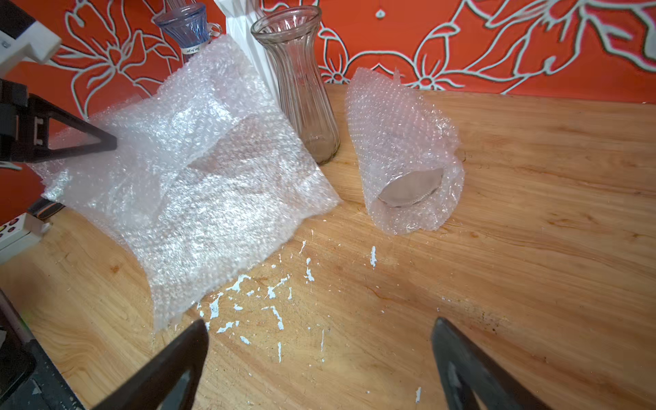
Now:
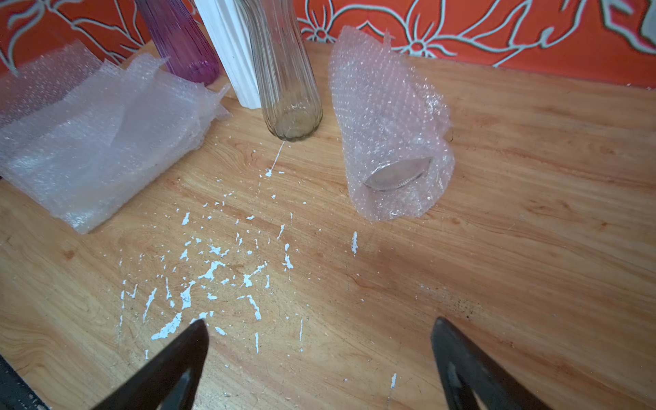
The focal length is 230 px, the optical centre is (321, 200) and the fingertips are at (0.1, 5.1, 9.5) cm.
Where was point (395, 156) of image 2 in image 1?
[407, 169]
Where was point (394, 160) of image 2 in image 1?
[406, 171]
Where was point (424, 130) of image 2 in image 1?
[433, 146]
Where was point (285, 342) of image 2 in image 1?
[307, 352]
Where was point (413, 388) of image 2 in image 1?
[439, 403]
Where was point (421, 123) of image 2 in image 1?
[430, 141]
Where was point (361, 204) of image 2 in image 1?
[378, 218]
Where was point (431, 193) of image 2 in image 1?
[445, 206]
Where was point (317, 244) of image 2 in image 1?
[337, 258]
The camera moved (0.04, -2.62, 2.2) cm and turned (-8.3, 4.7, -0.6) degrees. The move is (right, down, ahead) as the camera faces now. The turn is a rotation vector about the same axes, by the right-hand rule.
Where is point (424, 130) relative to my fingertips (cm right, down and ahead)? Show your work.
In image 1: (433, 146)
Lens distortion: small
With the camera's turn undone = (433, 146) rotated by (8.3, -4.7, 0.6) degrees = (416, 113)
Shift in y = 113 − 130 = -17 px
Pixels from centre = 113 − 200 = -87 px
Depth = (focal length × move down − pixels from centre × move ahead) / shift = (230 × (-2.62) − (-87) × 2.2) / (-17) = (-602.6 − (-191.4)) / (-17) = -411.2 / (-17) = 24.2 cm
Right of the camera ≈ 10.9 cm
Down from the camera ≈ -6.8 cm
From the fingertips = (right, down, depth) − fingertips = (10.9, -6.8, 24.2) − (0.1, 5.1, 9.5) = (10.8, -11.9, 14.7) cm
Would closing now pinch that exact spot? no
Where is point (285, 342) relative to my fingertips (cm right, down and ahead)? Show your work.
In image 1: (307, 352)
Lens distortion: small
With the camera's turn undone = (307, 352) rotated by (8.3, -4.7, 0.6) degrees = (288, 309)
Shift in y = 309 − 342 = -33 px
Pixels from centre = 309 − 200 = 109 px
Depth = (focal length × move down − pixels from centre × move ahead) / shift = (230 × (-2.62) − 109 × 2.2) / (-33) = (-602.6 − 239.8) / (-33) = -842.4 / (-33) = 25.5 cm
Right of the camera ≈ -3.9 cm
Down from the camera ≈ 14.7 cm
From the fingertips = (right, down, depth) − fingertips = (-3.9, 14.7, 25.5) − (0.1, 5.1, 9.5) = (-4.0, 9.6, 16.0) cm
Would closing now pinch that exact spot? no
